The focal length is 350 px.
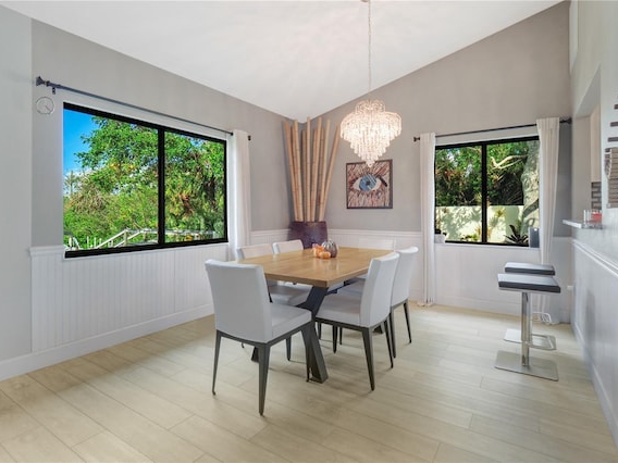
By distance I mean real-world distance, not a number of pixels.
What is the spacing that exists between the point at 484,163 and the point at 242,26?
3137 millimetres

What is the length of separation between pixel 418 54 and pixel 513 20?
1012mm

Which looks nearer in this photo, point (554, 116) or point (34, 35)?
point (34, 35)

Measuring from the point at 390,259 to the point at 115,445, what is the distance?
1.89 meters

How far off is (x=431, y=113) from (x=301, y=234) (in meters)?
2.32

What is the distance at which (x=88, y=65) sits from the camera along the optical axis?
114 inches

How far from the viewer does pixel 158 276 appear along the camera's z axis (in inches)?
137

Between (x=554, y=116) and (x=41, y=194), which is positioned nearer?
(x=41, y=194)

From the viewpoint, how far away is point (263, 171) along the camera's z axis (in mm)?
4795

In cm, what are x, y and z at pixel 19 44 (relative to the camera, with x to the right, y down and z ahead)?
(-212, -137, 249)

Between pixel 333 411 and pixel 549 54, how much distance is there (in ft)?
13.9

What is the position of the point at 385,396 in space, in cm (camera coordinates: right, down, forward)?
(49, 106, 226)

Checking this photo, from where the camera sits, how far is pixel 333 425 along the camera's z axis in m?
1.93

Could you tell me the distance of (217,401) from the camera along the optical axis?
7.13 feet

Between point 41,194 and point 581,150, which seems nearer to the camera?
point 41,194

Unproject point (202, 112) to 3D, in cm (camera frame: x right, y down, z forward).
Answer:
(-119, -134, 388)

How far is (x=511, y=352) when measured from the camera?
2966 millimetres

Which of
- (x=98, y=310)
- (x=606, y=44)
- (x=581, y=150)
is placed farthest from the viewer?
(x=581, y=150)

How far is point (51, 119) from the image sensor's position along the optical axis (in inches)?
106

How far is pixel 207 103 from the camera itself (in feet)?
12.9

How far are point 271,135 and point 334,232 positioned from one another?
5.56 ft

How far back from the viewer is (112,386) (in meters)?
2.35

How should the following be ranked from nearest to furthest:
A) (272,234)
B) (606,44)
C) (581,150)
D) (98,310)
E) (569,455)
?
(569,455) → (606,44) → (98,310) → (581,150) → (272,234)
